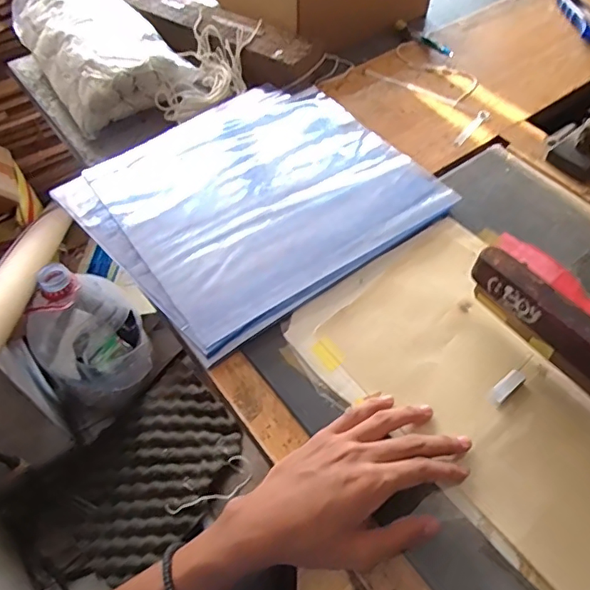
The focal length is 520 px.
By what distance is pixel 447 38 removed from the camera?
781 millimetres

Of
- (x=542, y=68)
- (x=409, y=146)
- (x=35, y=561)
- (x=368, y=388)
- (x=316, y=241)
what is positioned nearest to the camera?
(x=368, y=388)

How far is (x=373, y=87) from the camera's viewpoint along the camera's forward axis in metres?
0.706

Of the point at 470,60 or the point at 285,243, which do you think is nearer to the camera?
the point at 285,243

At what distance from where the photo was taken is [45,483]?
1.249 meters

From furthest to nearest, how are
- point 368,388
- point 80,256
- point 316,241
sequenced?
1. point 80,256
2. point 316,241
3. point 368,388

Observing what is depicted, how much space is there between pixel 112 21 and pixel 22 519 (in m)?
1.104

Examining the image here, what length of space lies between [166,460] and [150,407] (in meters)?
0.139

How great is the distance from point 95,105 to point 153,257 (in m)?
0.264

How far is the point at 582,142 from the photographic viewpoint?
0.586 meters

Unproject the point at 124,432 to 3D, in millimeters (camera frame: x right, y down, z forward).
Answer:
(-418, 337, 1270)

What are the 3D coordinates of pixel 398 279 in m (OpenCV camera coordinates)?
(0.100, -0.015, 0.501)

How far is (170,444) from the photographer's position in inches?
49.25

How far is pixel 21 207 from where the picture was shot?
1375mm

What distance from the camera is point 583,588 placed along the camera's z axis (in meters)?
0.353

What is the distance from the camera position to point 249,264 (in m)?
0.499

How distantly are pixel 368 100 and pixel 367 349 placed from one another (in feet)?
1.256

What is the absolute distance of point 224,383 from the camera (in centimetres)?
44.6

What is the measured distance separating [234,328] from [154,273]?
0.339ft

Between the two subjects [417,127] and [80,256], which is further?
[80,256]

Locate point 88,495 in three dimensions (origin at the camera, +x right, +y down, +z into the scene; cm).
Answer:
(-48.7, 47.2, 122.0)

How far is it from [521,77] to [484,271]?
1.415 ft

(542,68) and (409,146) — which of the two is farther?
(542,68)
